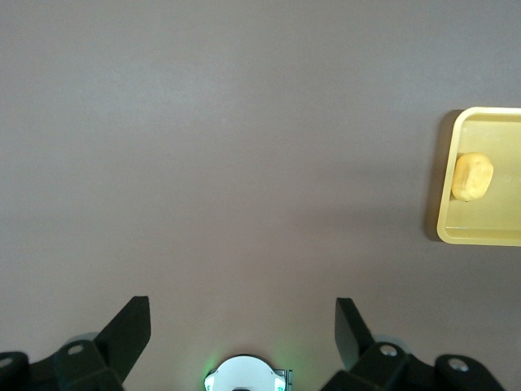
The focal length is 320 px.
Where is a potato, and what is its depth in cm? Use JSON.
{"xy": [475, 169], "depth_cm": 56.9}
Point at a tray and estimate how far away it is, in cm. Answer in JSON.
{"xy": [489, 130], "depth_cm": 58.9}
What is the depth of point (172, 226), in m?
0.65
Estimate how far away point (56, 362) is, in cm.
10.0
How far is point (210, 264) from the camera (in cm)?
66.8
